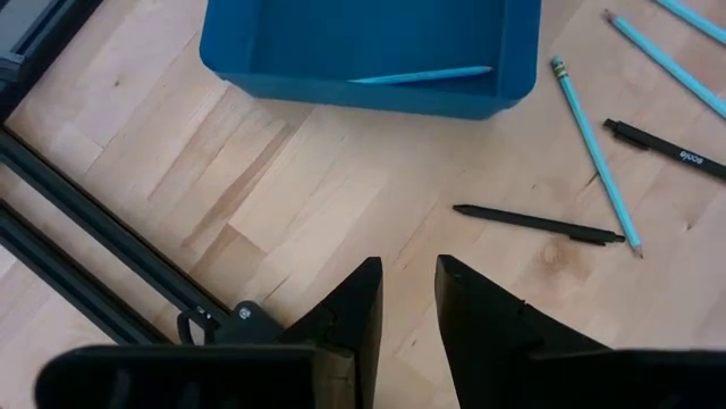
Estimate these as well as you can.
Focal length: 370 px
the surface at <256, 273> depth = 33 centimeters
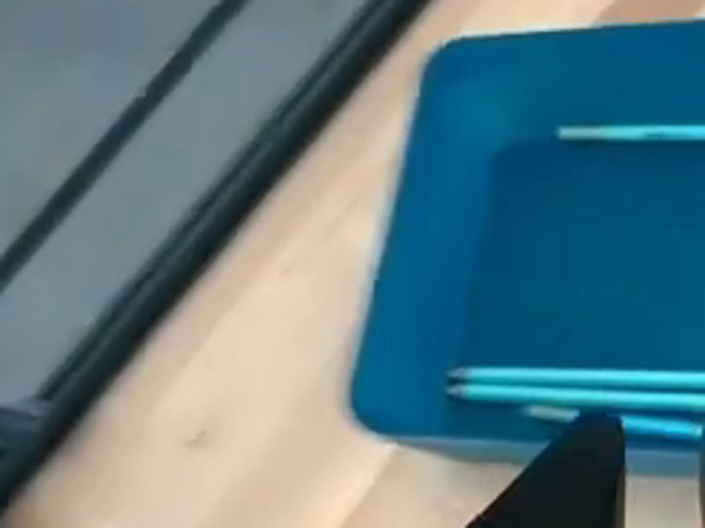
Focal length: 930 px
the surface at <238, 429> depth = 47 centimeters
